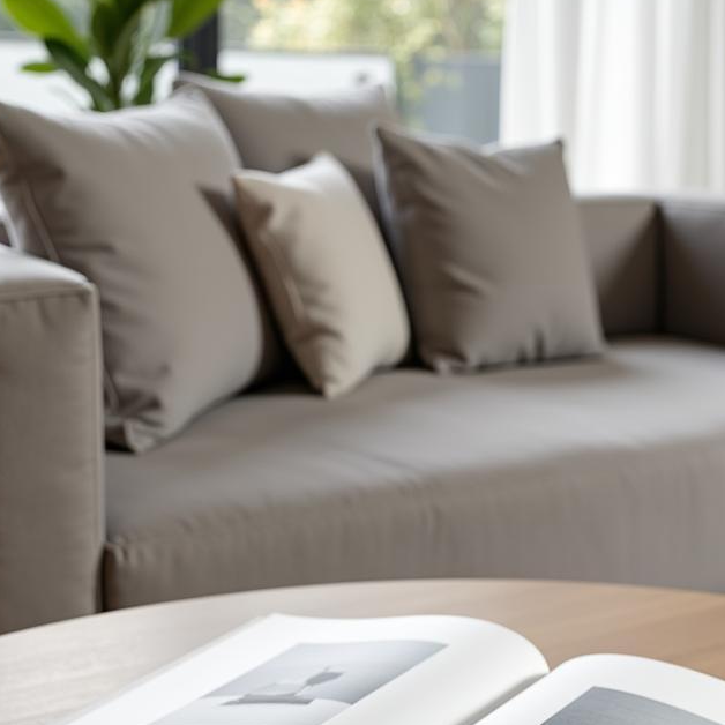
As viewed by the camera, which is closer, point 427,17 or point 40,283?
point 40,283

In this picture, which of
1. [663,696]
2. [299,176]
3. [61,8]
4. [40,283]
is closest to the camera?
[663,696]

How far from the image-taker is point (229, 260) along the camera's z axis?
7.40 feet

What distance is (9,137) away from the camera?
206cm

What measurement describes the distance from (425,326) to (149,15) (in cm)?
189

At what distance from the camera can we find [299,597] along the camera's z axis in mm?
1242

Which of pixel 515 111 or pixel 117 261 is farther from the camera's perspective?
pixel 515 111

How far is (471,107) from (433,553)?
3024mm

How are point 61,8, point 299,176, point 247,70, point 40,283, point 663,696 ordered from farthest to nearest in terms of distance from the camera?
point 247,70 → point 61,8 → point 299,176 → point 40,283 → point 663,696

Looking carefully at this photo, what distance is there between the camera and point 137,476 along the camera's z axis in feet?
6.26

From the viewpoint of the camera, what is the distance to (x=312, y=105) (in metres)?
2.71

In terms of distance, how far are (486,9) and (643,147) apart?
2.35 ft

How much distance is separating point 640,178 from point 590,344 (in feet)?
6.27

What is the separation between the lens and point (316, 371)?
234cm

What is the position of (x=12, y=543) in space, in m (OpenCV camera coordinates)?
(-0.37, 0.19, 1.69)

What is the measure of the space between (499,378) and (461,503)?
22.5 inches

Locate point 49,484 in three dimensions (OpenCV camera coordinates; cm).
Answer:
(-33, 13, 169)

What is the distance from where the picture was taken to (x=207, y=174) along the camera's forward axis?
2.33 m

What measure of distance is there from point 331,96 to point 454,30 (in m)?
2.13

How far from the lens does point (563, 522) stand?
2.07m

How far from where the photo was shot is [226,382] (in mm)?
2217

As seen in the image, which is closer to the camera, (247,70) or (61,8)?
(61,8)

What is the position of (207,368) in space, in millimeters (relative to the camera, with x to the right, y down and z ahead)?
(-208, 9, 2139)
